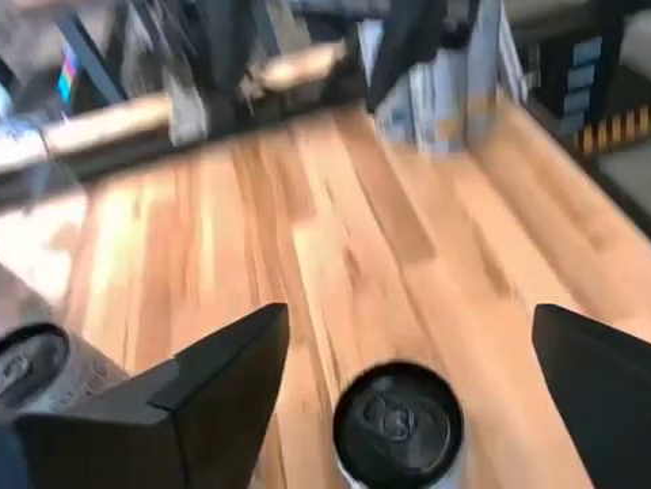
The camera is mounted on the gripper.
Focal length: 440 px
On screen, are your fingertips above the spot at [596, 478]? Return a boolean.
true

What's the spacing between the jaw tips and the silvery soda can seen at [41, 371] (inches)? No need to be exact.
9 in

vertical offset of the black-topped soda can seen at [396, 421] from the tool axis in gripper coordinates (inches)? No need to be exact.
3 in down

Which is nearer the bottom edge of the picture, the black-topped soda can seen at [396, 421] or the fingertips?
the black-topped soda can seen at [396, 421]

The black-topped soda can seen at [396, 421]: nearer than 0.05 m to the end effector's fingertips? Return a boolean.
false

